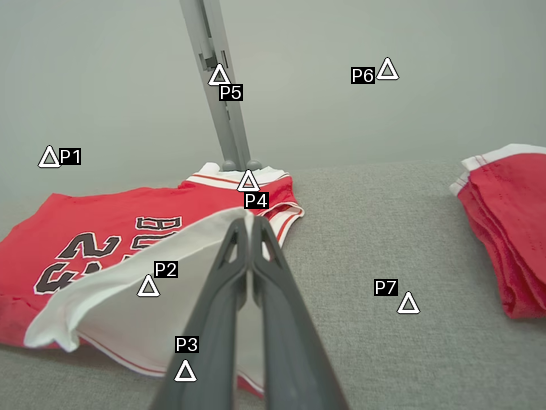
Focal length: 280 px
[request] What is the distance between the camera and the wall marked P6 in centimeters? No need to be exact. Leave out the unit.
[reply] 57
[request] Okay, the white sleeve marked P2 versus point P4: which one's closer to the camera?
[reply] white sleeve marked P2
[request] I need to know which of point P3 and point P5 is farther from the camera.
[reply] point P5
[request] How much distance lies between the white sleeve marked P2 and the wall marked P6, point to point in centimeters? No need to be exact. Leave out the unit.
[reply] 62
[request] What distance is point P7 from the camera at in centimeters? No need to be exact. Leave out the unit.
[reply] 22
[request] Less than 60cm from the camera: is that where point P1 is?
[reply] no
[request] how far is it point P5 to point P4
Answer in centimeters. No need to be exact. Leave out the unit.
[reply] 35
